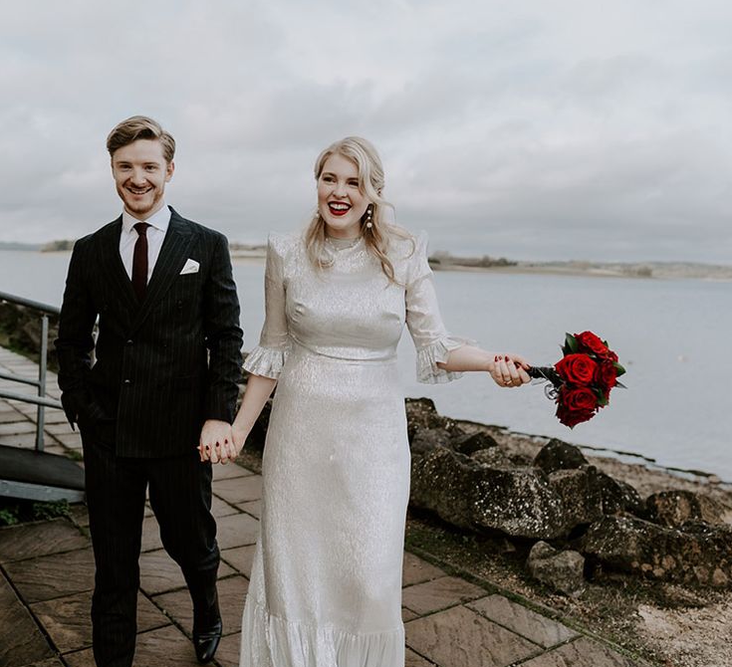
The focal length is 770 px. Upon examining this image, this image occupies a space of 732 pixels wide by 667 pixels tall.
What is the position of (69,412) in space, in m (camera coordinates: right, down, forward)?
(-0.97, 0.26, 2.52)

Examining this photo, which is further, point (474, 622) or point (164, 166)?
point (474, 622)

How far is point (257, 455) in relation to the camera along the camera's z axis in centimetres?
570

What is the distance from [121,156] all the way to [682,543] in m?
3.12

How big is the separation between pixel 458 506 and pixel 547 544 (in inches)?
21.0

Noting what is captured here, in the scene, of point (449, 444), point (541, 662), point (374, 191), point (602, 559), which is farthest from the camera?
point (449, 444)

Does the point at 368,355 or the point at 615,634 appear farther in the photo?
the point at 615,634

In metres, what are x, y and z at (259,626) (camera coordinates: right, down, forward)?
(-0.33, 0.90, 2.37)

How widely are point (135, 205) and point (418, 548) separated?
2455mm

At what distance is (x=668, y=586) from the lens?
3.68 m

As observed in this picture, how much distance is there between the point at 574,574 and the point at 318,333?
2.05 meters

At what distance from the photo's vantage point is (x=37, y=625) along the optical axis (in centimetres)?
303

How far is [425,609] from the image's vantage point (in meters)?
3.34

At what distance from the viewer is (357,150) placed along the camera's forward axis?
7.52 ft

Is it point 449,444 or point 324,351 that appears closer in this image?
point 324,351

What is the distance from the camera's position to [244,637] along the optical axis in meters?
2.42

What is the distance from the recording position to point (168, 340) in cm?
245

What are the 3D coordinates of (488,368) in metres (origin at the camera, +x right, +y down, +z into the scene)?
(0.37, 0.11, 2.31)

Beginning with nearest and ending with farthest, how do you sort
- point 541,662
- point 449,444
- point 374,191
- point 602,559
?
point 374,191
point 541,662
point 602,559
point 449,444

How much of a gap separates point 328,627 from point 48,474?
2645mm

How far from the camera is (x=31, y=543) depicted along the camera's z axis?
152 inches

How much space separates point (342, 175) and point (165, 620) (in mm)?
1988

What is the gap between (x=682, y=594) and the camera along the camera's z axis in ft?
11.8
